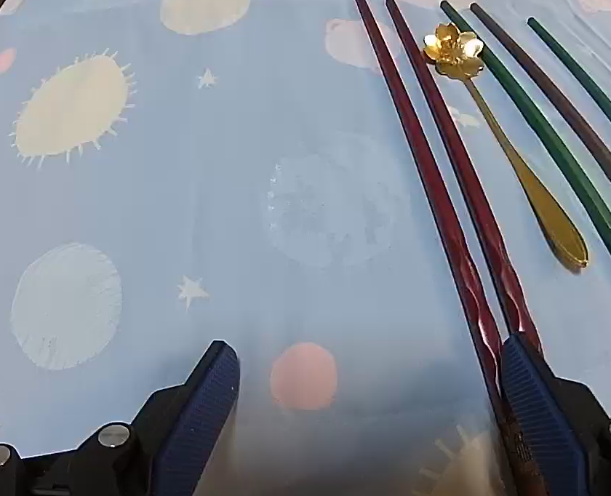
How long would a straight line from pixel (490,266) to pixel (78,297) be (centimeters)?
13.7cm
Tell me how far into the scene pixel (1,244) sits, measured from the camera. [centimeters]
15.2cm
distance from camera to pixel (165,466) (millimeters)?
71mm
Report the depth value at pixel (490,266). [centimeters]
13.3cm
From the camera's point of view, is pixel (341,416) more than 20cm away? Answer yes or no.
no
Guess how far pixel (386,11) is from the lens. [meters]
0.194m
